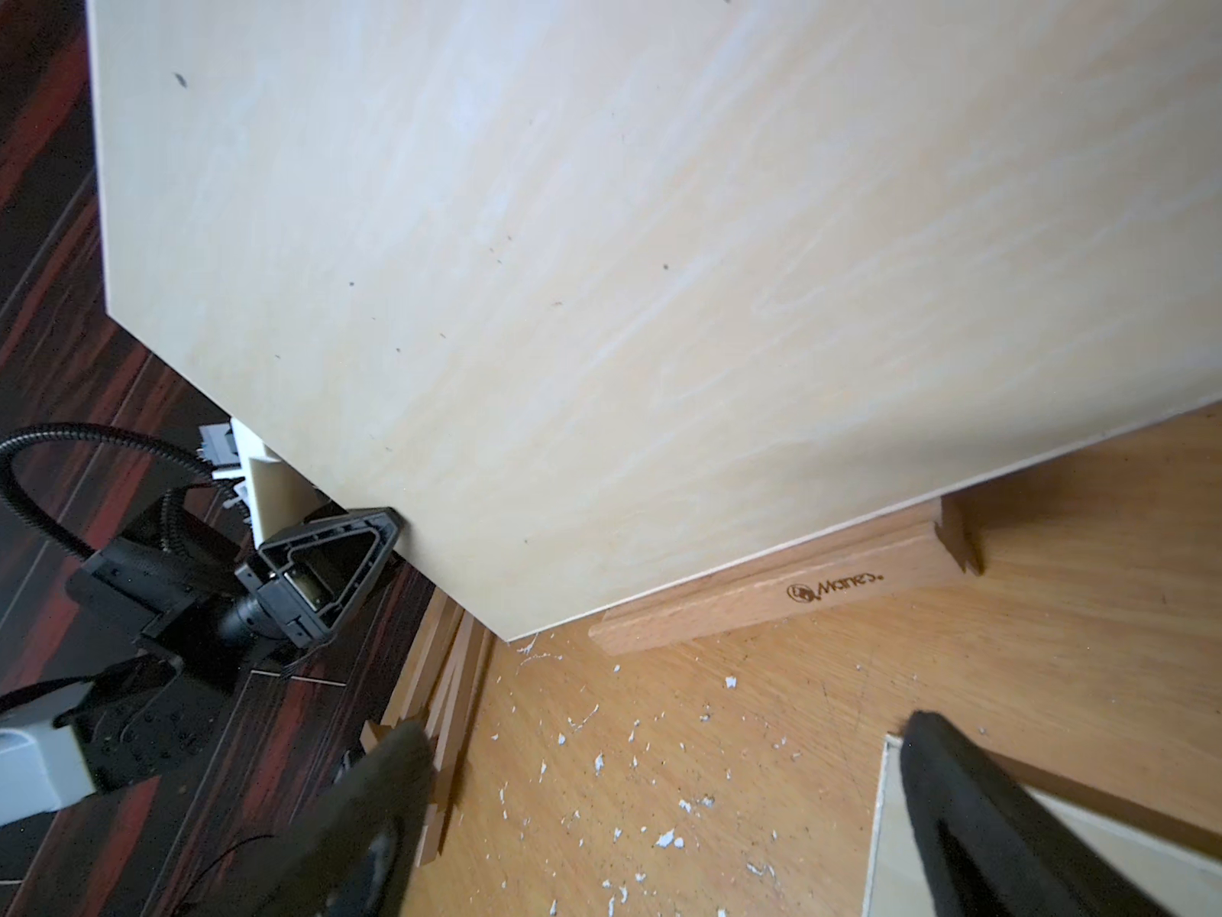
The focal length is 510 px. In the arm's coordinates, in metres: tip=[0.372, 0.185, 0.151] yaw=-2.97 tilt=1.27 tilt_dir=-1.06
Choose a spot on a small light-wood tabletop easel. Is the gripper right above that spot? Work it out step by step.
Small light-wood tabletop easel: at (787, 591)
Going straight down, the gripper lands at: (984, 814)
Gap right in the picture ≈ -0.045 m
Gap up in the picture ≈ 0.081 m
Picture right, in the arm's axes = (cos(yaw), sin(yaw)) = (cos(-2.97), sin(-2.97)) = (-0.985, -0.171)
Picture up, in the arm's axes = (-sin(yaw), cos(yaw)) = (0.171, -0.985)
Move = gap right × picture right + gap up × picture up = -0.045 × (-0.985, -0.171) + 0.081 × (0.171, -0.985) = (0.058, -0.072) m
Goal = tip + move = (0.372, 0.185) + (0.058, -0.072) = (0.430, 0.113) m
Distance to move = √(0.058² + (-0.072)²) = 0.092 m
Lined up (within 0.02 m)? 0.092 ≥ 0.02, so no
